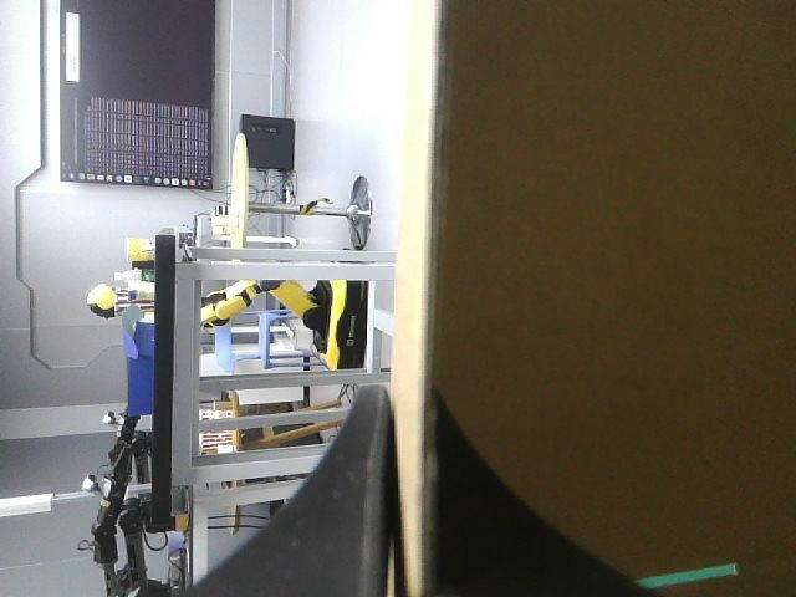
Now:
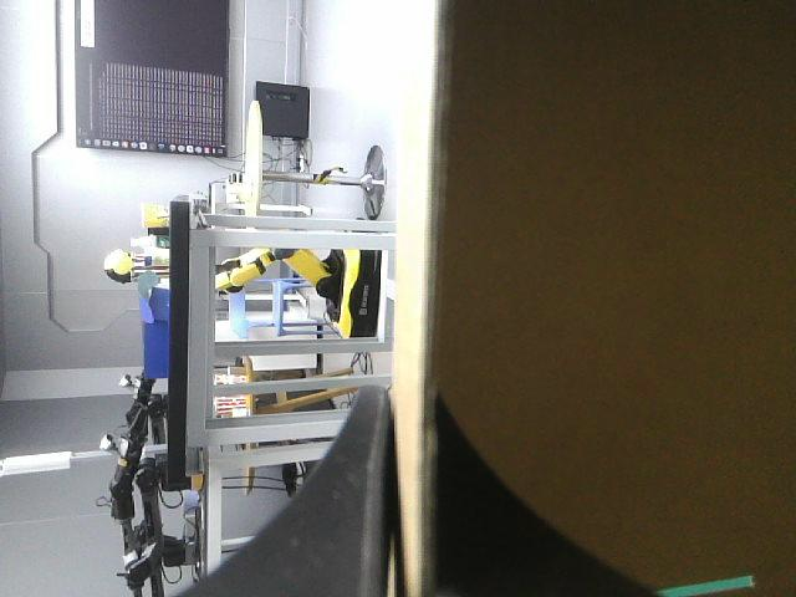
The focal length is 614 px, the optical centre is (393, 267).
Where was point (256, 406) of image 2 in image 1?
[243, 441]
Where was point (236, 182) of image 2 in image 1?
[222, 214]
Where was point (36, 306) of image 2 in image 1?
[17, 343]
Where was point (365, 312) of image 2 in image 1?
[352, 343]
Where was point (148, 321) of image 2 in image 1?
[132, 356]
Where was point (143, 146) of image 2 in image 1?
[128, 179]
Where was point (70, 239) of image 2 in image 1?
[52, 274]
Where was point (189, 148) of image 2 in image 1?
[174, 181]
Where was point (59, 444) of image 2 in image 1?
[40, 486]
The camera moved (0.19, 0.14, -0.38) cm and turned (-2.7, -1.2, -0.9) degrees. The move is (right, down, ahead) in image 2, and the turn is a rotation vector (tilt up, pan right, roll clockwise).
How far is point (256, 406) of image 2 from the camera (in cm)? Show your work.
Match in image 1: (243, 441)
Lens distortion: small
Corrected for the turn = (243, 441) rotated by (2.7, 1.2, 0.9) degrees = (256, 407)
Parallax in y = 407 - 406 = 1 px, too small to triangulate
Depth ≈ 347.9 cm
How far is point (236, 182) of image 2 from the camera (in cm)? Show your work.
Match in image 1: (222, 214)
Lens distortion: small
Corrected for the turn = (222, 214) rotated by (2.7, 1.2, 0.9) degrees = (236, 183)
Parallax in y = 183 - 182 = 1 px, too small to triangulate
Depth ≈ 337.9 cm
